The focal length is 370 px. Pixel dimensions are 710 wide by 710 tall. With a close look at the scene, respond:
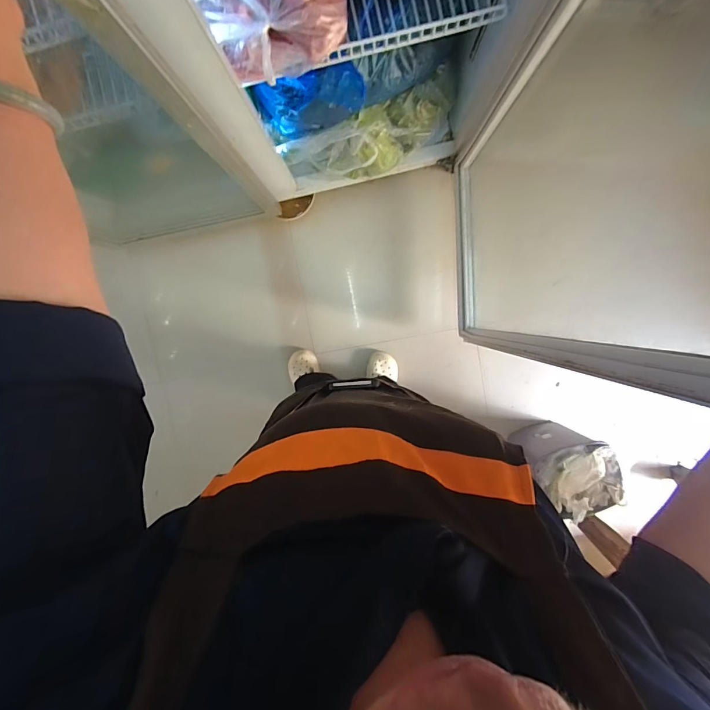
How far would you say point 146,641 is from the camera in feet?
0.53

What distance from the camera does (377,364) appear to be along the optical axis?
1336 mm

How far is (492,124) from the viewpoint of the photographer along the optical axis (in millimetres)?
877

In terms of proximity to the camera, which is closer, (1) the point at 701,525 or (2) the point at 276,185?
(1) the point at 701,525

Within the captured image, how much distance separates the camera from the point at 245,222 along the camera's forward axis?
131.9 cm

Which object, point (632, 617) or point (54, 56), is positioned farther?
point (54, 56)

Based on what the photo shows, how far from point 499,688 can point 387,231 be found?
53.73 inches

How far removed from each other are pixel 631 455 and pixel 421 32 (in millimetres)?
1512

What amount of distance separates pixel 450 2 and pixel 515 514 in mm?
880

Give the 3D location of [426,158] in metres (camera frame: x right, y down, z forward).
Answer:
(0.229, -0.628, 1.164)

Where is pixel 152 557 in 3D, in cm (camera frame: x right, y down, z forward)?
(-10.4, 10.4, 18.9)

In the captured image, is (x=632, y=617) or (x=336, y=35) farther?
(x=336, y=35)

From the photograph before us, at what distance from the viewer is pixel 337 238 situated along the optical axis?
53.29 inches

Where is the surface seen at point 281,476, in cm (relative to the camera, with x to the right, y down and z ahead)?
(-5.1, 8.5, 25.7)

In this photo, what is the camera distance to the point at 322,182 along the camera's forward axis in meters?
1.20

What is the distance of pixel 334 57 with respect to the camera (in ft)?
2.22

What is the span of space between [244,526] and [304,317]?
124.0cm

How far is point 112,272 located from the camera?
1261mm

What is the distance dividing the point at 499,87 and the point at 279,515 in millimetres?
906

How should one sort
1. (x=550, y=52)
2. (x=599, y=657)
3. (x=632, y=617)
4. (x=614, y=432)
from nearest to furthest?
(x=599, y=657) → (x=632, y=617) → (x=550, y=52) → (x=614, y=432)

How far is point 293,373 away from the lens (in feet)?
4.49

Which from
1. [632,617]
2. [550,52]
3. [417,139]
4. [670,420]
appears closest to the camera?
[632,617]

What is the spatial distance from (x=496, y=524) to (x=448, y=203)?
1.23m
